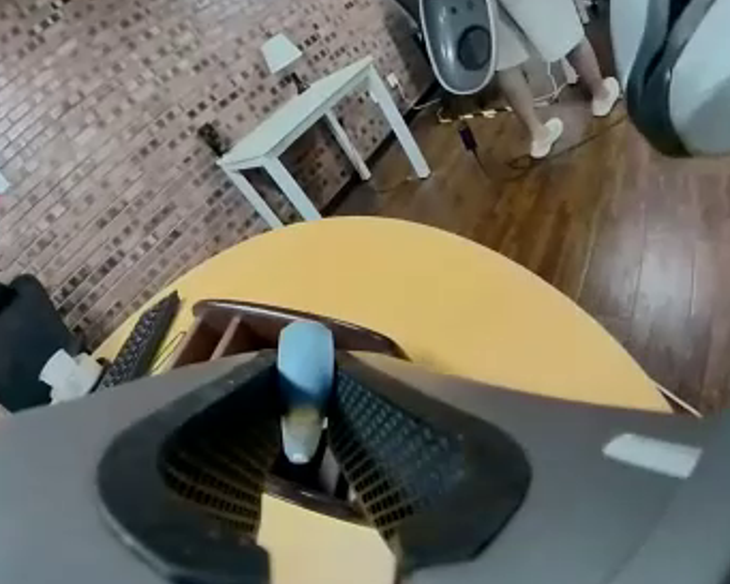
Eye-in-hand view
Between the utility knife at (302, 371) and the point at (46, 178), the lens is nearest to the utility knife at (302, 371).
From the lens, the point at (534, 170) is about 1.4 meters away.
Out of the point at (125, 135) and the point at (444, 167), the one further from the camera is the point at (444, 167).
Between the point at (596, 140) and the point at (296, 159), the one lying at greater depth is the point at (296, 159).
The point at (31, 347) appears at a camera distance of 0.9 meters.
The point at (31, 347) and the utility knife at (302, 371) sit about 1.5 meters from each other.
